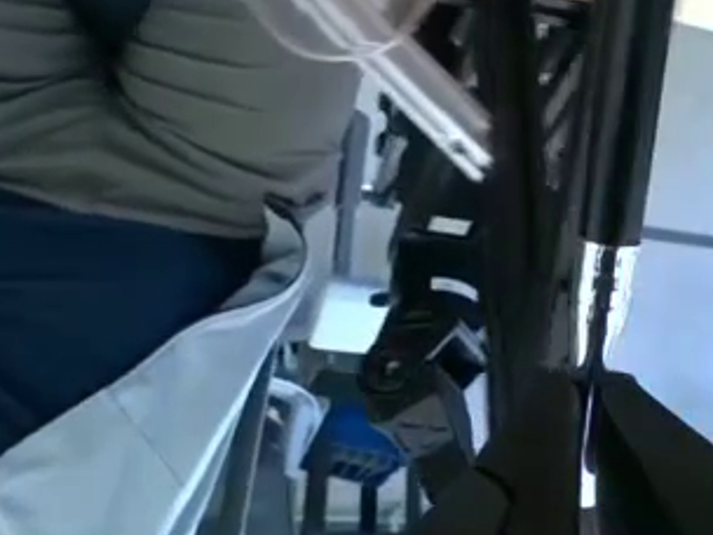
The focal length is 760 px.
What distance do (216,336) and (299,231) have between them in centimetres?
19.1

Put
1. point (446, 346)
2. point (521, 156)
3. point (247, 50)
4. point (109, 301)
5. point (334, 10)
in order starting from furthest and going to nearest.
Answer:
point (109, 301) → point (247, 50) → point (446, 346) → point (334, 10) → point (521, 156)

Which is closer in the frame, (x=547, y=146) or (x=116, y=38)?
(x=547, y=146)

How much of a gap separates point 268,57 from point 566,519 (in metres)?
0.759

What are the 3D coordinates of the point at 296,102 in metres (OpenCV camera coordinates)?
(-0.057, -0.171, 0.817)

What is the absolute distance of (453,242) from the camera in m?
0.561

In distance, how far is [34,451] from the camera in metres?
0.994

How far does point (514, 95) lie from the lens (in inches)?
13.00

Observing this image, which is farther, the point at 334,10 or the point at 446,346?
the point at 446,346

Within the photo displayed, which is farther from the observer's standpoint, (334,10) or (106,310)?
(106,310)

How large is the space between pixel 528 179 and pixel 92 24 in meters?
0.654

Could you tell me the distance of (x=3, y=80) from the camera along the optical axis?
821 millimetres

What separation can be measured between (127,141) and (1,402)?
341 millimetres

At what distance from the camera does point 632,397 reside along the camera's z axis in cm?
8.9

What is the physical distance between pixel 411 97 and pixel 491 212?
0.214 feet

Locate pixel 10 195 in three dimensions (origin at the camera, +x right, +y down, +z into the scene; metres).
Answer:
(-0.359, -0.076, 0.898)

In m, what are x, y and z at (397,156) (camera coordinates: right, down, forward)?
(0.031, -0.078, 0.536)

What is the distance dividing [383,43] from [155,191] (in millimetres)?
597

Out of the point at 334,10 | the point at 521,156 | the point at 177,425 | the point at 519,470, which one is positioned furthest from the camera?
the point at 177,425

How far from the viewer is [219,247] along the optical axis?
96.3cm

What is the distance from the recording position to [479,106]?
1.118 feet

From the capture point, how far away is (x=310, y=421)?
2.546 meters

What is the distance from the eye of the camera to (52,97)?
845 millimetres
